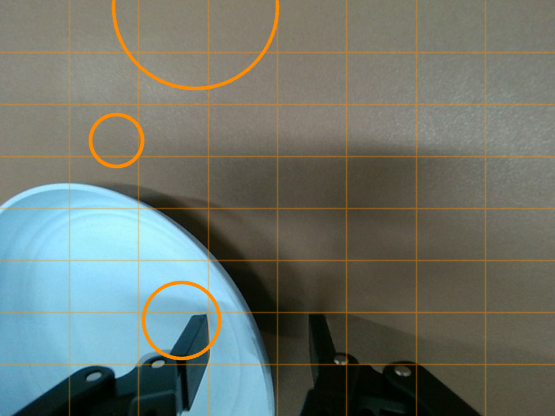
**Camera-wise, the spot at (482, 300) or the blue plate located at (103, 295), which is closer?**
Looks like the spot at (482, 300).

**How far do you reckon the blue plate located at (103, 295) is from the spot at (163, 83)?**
13.1cm or so.

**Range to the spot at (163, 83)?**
It's about 17.4cm away.

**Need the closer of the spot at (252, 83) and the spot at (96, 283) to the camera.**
The spot at (252, 83) is the nearer one.

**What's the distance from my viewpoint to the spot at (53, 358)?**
22.1cm, roughly.

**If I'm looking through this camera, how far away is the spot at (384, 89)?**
Looks like 14.0cm.

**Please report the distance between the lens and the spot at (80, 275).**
20.6cm or so.

